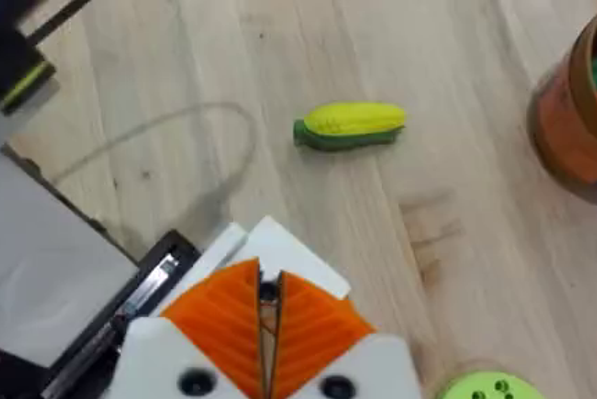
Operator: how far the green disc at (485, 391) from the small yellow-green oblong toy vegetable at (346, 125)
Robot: 227 mm
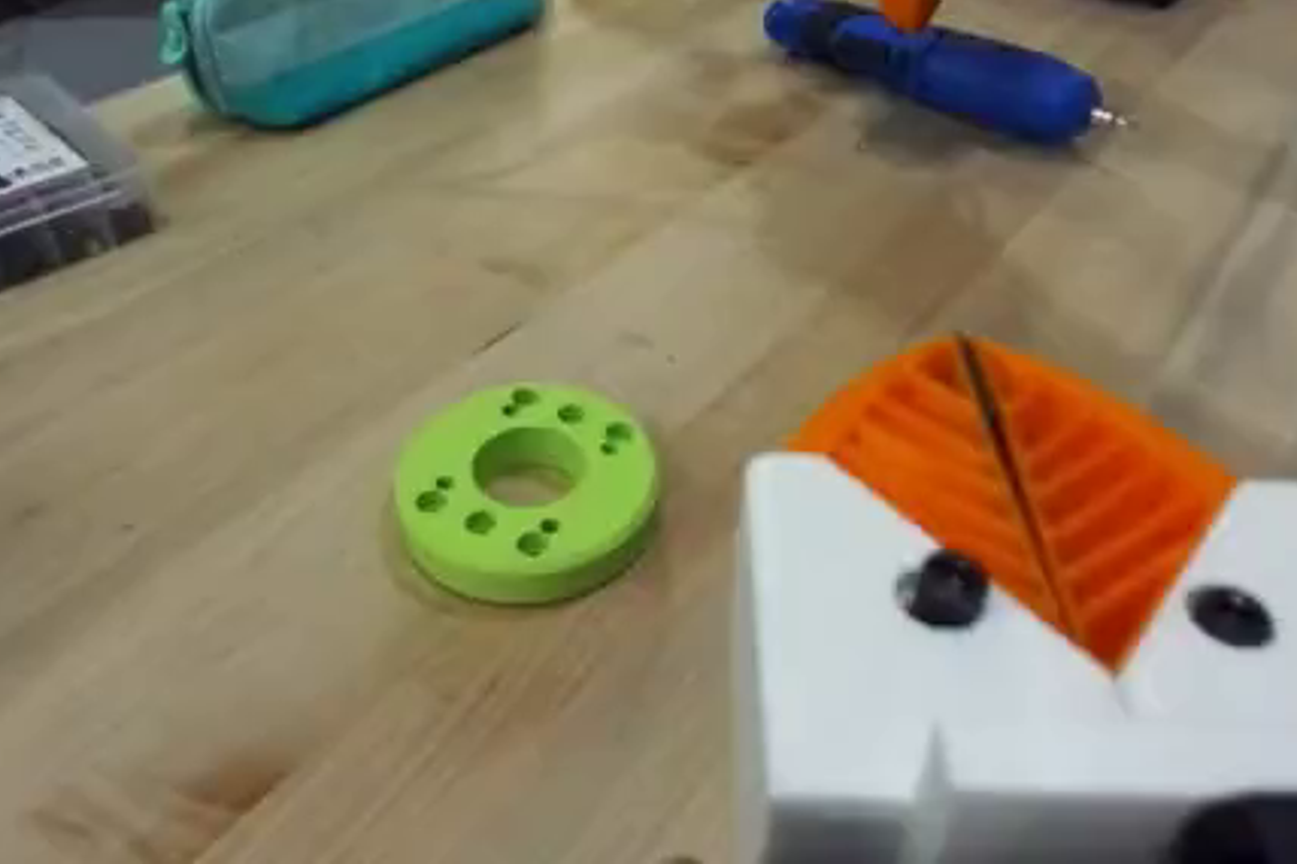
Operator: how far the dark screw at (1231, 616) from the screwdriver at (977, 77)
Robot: 509 mm
